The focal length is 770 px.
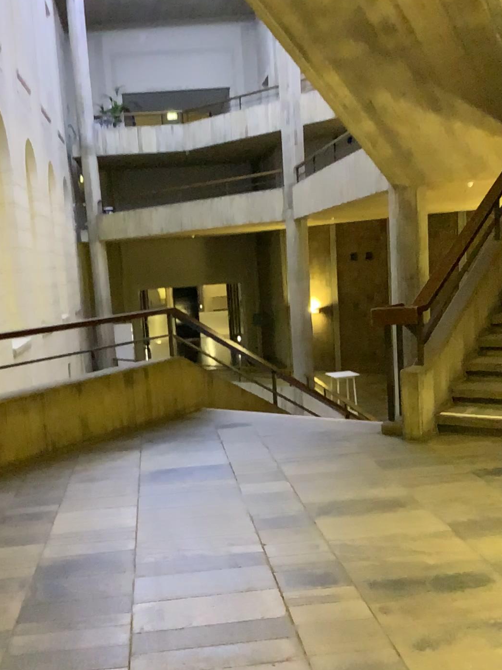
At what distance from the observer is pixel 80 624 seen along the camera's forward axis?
283 cm

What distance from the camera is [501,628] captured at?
2693 mm

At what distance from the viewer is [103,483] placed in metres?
4.64

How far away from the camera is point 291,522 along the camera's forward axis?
12.5ft

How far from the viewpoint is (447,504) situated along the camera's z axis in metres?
3.97

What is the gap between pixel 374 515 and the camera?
3867mm

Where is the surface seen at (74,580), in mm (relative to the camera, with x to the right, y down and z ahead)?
(-758, 1053, 3228)

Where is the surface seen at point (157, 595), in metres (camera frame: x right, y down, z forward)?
(-0.38, 1.05, 3.06)

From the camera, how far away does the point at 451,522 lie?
3707 mm

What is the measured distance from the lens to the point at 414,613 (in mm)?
2825

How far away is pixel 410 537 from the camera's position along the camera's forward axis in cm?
356
